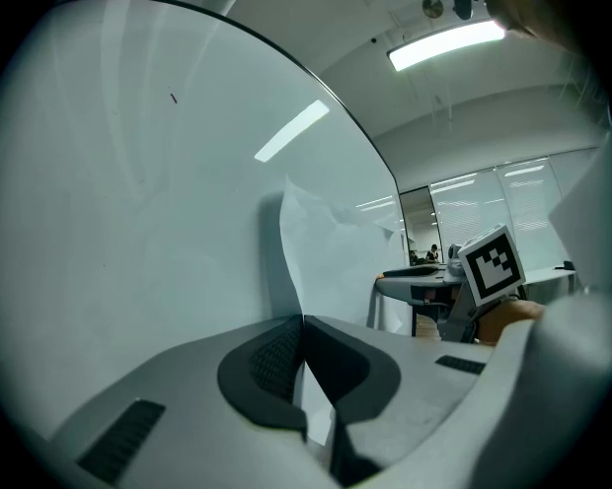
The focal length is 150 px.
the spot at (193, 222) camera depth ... 6.4 cm
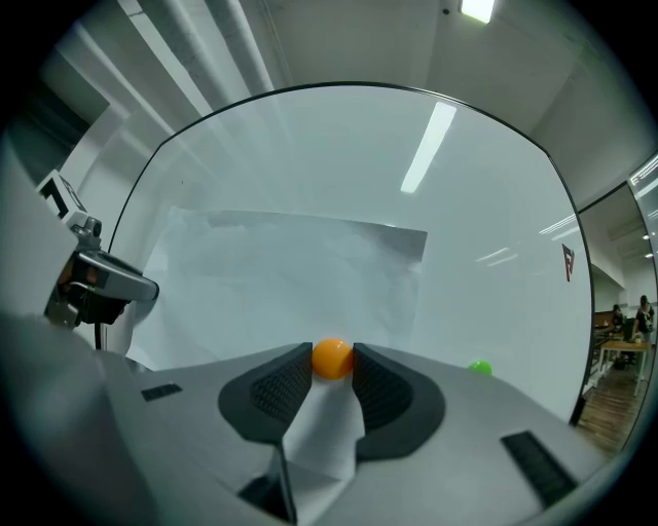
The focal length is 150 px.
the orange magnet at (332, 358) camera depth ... 9.9 cm
